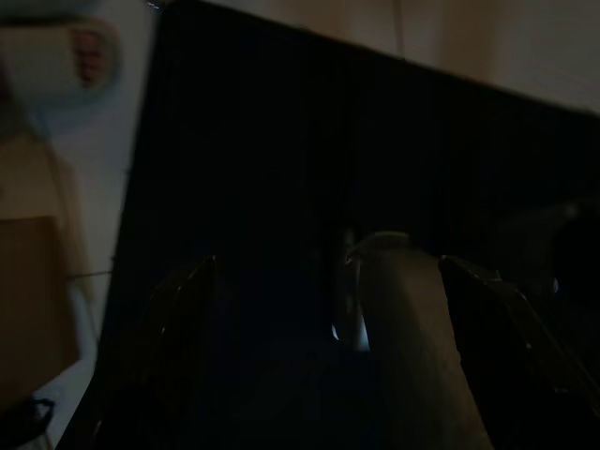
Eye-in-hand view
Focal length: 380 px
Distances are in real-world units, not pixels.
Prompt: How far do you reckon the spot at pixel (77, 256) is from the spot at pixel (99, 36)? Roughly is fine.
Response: 33 cm.

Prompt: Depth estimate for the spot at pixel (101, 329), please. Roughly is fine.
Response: 58 cm.

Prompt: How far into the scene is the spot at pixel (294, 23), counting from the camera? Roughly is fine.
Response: 60 cm.

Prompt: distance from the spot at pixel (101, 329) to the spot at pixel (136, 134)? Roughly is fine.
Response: 30 cm.

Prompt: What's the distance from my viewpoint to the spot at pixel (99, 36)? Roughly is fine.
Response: 54 cm.

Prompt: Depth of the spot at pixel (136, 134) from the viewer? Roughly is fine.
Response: 56 cm.

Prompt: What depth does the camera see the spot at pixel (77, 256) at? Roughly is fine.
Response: 59 cm.

